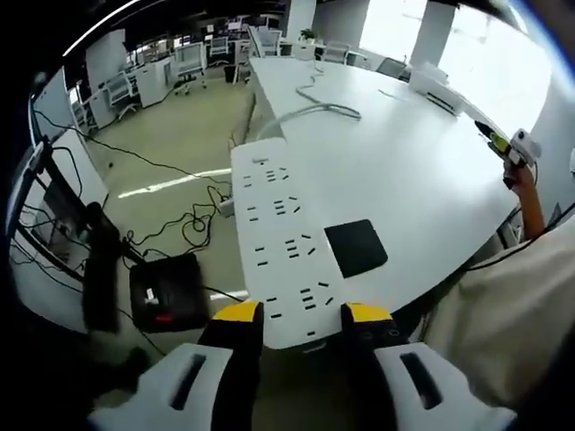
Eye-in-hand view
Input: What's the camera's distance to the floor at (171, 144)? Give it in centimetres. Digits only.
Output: 137.9
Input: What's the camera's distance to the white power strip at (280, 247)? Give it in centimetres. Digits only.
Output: 14.9
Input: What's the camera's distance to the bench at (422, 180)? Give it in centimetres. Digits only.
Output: 25.0
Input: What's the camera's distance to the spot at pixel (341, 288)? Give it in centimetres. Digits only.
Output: 13.1
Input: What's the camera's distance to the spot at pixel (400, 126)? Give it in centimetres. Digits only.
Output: 36.9
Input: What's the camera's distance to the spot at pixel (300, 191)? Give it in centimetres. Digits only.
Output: 18.2
